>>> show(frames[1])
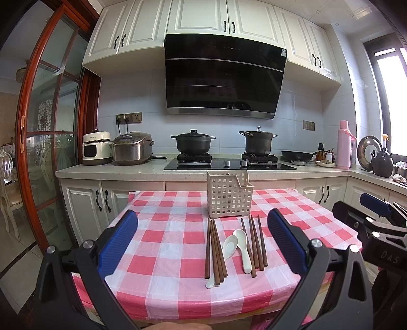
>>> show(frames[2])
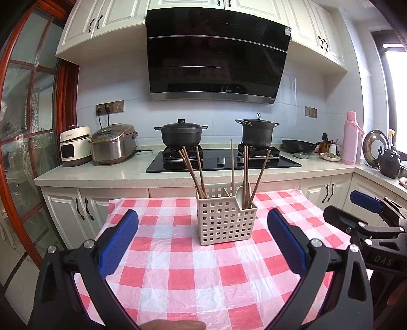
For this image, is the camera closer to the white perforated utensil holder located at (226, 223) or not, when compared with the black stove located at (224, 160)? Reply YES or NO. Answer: YES
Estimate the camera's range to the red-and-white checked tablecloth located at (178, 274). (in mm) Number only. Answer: 289
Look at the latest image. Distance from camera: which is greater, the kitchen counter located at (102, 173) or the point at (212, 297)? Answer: kitchen counter located at (102, 173)
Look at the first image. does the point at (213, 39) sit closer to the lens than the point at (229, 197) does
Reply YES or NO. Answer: NO
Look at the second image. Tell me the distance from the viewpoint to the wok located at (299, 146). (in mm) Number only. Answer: 1018
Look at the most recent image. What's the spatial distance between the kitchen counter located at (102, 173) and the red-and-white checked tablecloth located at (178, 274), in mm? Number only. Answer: 609
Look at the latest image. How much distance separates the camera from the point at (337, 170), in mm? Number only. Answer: 699
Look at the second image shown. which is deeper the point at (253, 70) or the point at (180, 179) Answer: point at (253, 70)
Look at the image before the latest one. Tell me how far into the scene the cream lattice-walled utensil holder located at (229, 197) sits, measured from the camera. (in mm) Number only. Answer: 493
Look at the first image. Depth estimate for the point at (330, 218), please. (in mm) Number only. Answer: 409
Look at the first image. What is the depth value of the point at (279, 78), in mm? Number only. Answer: 994
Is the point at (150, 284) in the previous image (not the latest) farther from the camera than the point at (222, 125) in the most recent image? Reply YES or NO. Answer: NO
